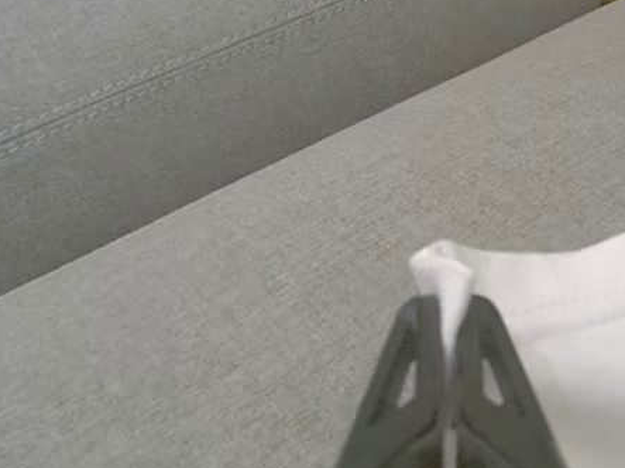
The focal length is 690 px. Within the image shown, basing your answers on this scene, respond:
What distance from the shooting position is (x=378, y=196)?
0.253 m

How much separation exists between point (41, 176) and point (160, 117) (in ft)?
0.204

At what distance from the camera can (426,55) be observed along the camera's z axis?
1.393 feet

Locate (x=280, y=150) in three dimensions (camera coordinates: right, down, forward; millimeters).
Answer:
(-16, -47, 401)

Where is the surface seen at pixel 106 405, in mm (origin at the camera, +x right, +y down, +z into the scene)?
(-58, 49, 210)

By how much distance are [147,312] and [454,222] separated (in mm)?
105

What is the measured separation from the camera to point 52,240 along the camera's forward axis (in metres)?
0.365

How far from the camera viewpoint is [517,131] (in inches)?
10.40

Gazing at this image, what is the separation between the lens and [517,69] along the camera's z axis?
30.0 centimetres

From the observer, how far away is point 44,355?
9.11 inches

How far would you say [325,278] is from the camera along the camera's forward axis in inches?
8.96

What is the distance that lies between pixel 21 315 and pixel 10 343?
14 mm

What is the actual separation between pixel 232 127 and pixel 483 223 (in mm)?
194

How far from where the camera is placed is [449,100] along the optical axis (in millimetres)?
291

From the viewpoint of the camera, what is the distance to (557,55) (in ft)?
0.992

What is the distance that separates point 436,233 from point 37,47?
0.780 feet

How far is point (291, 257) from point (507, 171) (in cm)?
8.4

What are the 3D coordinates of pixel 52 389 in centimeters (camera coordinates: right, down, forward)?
(-7.5, 4.6, 21.9)
